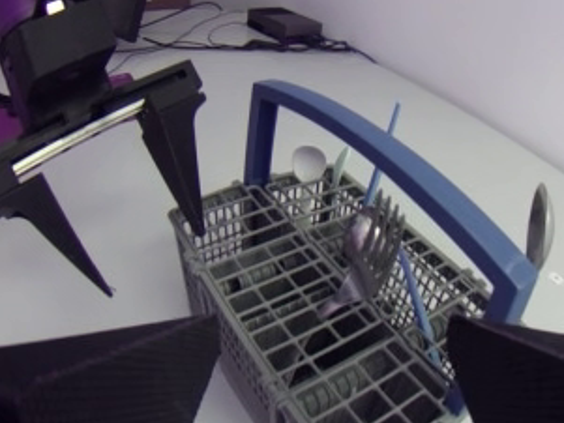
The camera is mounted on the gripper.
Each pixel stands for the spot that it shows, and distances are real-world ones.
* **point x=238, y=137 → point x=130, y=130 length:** 18.3 centimetres
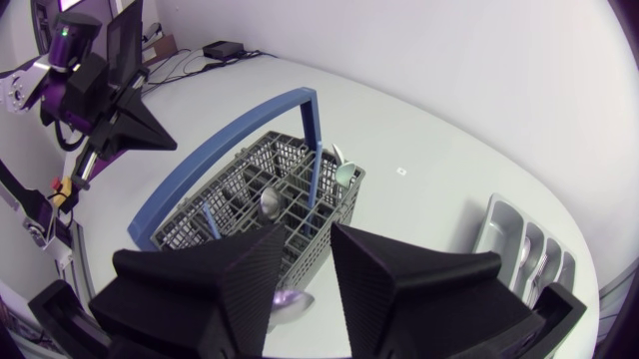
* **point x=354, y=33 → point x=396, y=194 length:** 50.2 centimetres
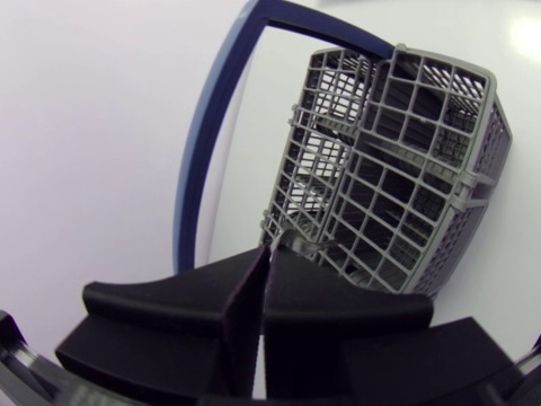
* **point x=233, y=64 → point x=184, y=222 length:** 7.2 centimetres
